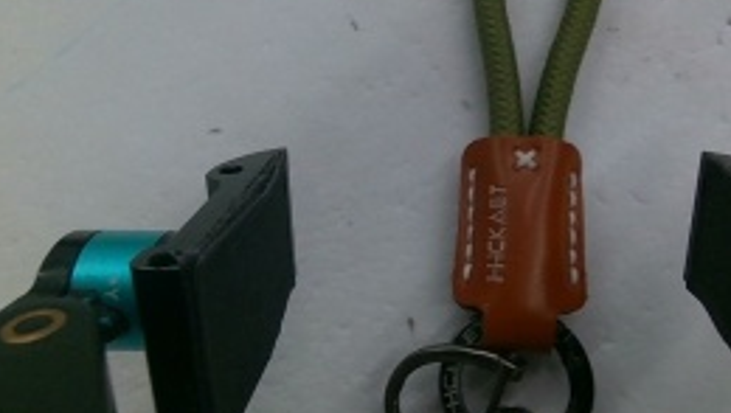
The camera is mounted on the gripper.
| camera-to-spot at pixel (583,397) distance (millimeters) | 107 |
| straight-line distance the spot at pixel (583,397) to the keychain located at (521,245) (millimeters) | 29 |
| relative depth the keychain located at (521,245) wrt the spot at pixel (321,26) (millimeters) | -28 |
